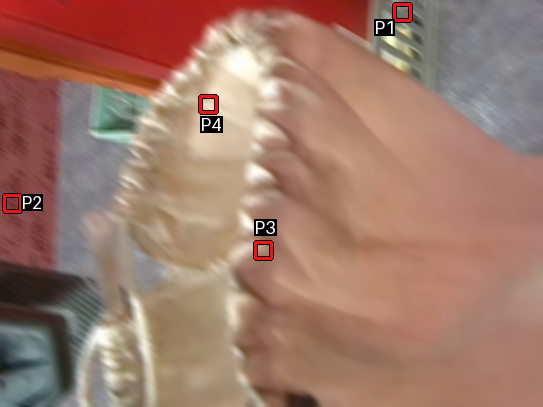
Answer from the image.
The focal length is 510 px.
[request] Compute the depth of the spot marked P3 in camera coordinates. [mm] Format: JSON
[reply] {"value_mm": 99}
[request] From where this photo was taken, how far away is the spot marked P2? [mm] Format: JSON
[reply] {"value_mm": 750}
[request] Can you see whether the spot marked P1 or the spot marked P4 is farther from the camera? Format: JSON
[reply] {"value": "spot marked P1"}
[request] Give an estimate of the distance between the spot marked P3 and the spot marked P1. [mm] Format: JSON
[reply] {"value_mm": 288}
